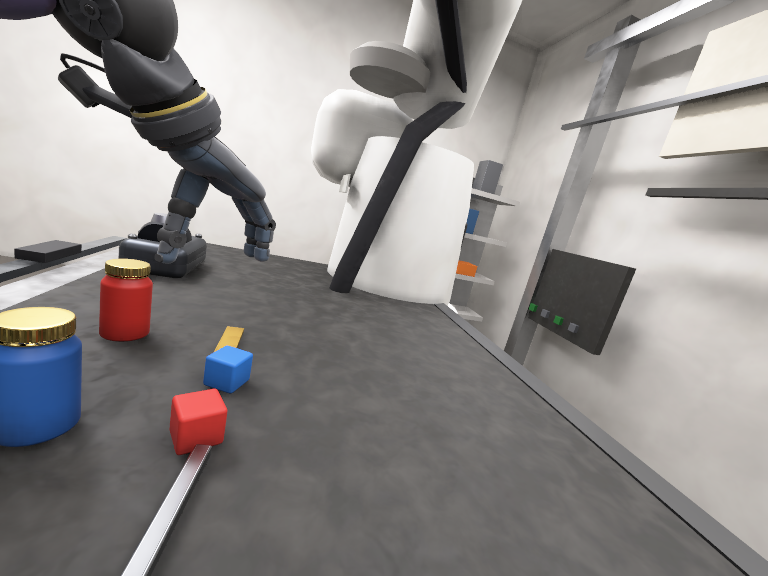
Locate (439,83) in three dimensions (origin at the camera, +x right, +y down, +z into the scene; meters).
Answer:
(0.192, -0.706, 1.124)

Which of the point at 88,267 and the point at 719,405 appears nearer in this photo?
the point at 88,267

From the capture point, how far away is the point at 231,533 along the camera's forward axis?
299mm

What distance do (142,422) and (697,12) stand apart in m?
2.793

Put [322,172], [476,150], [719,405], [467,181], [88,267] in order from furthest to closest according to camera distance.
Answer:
1. [476,150]
2. [719,405]
3. [322,172]
4. [467,181]
5. [88,267]

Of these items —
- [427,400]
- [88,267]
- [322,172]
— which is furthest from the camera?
[322,172]

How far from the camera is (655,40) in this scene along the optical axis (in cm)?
214.9

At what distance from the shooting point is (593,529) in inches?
15.74

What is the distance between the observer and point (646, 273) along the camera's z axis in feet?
6.469

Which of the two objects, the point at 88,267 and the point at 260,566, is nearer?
the point at 260,566

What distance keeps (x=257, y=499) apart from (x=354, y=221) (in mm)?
1050

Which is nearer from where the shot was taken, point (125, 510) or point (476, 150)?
point (125, 510)

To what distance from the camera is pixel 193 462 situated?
34.4 cm

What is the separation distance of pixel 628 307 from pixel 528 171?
66.12 inches

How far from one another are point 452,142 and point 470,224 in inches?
44.40

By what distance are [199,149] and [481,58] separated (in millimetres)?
1127

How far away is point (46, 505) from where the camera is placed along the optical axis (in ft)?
0.938

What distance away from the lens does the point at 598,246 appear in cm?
230.9

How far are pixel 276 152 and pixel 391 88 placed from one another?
2117 millimetres

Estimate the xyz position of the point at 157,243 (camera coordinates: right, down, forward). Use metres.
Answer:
(-0.604, -0.119, 0.868)

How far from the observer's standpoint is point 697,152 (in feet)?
5.219

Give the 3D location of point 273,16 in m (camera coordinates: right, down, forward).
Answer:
(-0.916, -2.250, 2.699)

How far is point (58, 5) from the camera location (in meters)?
0.192
